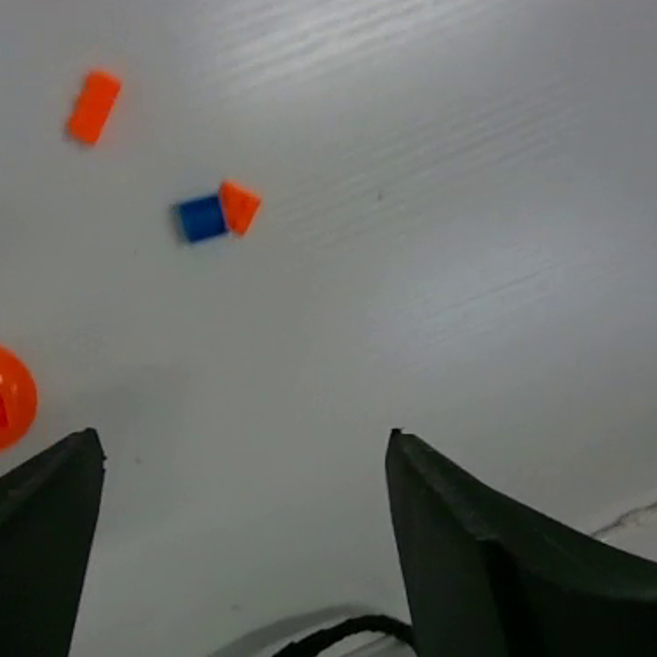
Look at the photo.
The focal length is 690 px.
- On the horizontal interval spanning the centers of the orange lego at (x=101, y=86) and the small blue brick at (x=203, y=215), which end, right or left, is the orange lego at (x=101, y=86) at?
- Left.
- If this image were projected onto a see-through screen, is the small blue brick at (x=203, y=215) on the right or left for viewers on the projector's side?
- Left.
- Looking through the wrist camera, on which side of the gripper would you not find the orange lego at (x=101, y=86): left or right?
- Right.
